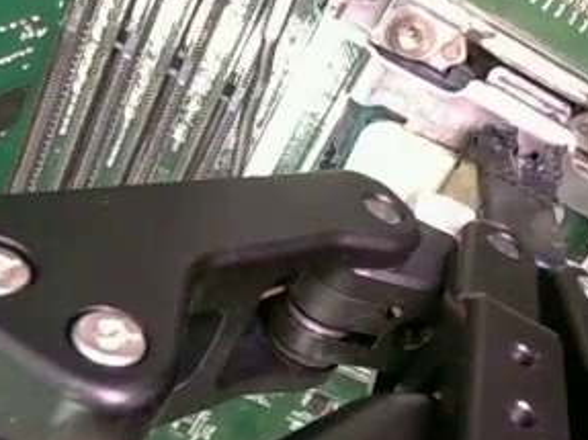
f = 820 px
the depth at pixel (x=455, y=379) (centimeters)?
8.5 cm

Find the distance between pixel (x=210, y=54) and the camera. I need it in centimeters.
15.3 cm

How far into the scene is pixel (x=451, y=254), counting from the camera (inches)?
4.6 in

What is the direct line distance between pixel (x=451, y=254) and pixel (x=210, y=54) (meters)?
0.063 m

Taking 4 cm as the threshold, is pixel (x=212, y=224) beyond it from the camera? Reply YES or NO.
YES

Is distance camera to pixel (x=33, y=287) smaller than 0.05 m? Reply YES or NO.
NO

